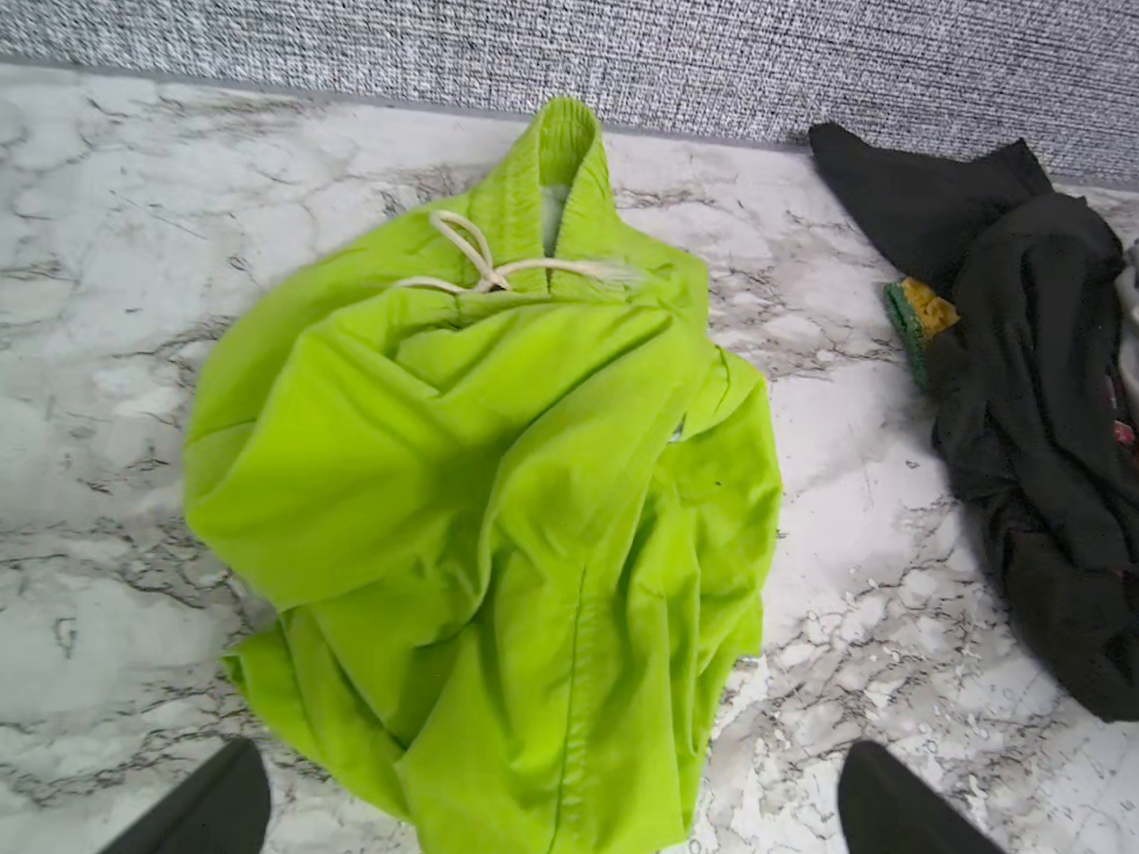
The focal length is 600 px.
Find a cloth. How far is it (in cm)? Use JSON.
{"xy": [536, 678], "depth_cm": 22.0}
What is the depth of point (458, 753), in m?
0.200
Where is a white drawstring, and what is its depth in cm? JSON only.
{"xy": [483, 257], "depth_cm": 32.3}
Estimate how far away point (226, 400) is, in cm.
26.7
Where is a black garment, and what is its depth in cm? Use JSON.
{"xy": [1014, 284], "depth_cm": 37.0}
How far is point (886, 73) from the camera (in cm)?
51.6
